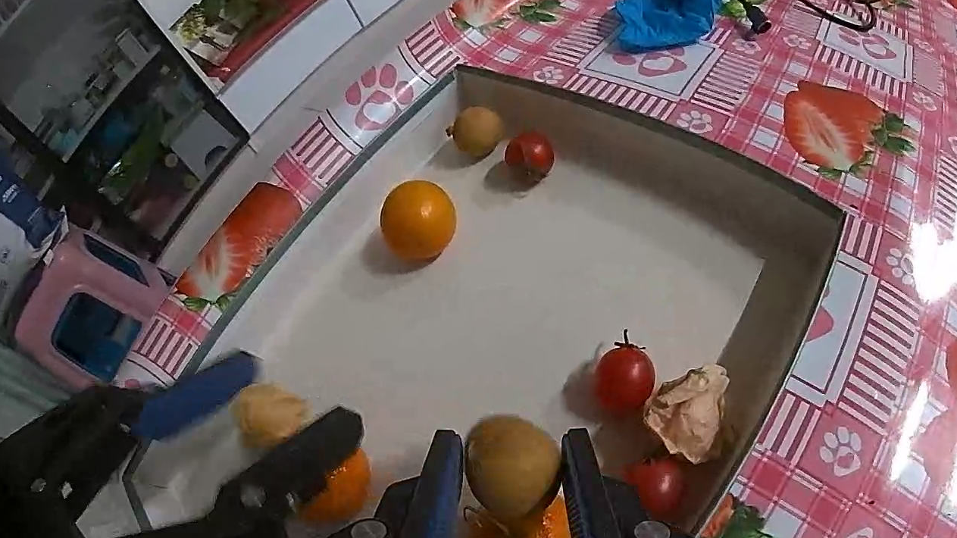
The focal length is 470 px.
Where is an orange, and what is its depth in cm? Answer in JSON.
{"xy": [416, 214], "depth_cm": 18.9}
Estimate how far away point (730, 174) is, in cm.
16.8
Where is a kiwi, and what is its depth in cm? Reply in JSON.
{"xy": [475, 132], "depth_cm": 21.8}
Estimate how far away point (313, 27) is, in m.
1.181
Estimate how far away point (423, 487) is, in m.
0.094
